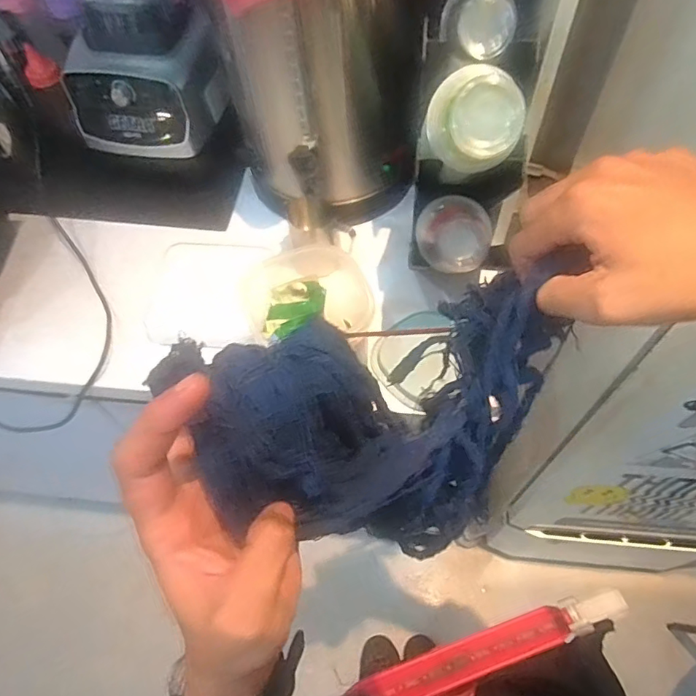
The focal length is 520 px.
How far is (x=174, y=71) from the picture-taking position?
795 millimetres

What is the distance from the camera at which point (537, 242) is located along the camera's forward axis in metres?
0.28

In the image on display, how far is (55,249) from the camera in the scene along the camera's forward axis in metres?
0.84

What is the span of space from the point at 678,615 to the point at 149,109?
1.69 meters

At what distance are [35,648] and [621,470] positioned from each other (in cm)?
176.6

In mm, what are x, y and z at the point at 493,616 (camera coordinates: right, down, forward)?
(416, 770, 1377)

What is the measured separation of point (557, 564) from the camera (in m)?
1.39

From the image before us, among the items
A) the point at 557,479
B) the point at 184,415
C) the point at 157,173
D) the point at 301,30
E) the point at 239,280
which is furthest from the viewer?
the point at 557,479

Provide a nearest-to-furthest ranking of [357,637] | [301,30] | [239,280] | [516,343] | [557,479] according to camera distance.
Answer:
[516,343], [301,30], [239,280], [557,479], [357,637]

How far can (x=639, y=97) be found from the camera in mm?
821

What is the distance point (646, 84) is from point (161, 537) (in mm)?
922

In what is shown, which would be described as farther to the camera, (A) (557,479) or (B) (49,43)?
(A) (557,479)

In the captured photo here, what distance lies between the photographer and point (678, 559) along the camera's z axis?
51.69 inches

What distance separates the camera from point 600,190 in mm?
246

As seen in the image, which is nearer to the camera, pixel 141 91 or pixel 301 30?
pixel 301 30

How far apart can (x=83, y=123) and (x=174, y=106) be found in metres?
0.15

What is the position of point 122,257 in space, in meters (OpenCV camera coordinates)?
(-0.335, -0.129, 0.818)

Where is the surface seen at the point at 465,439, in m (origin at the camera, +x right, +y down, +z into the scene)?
(0.078, 0.062, 0.333)

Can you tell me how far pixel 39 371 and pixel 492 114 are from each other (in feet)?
2.15

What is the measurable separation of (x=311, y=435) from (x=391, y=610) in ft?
4.46

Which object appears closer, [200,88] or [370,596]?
[200,88]

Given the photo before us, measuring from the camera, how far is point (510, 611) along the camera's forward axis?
1.37 metres

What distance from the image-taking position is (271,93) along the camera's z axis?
73.5 centimetres
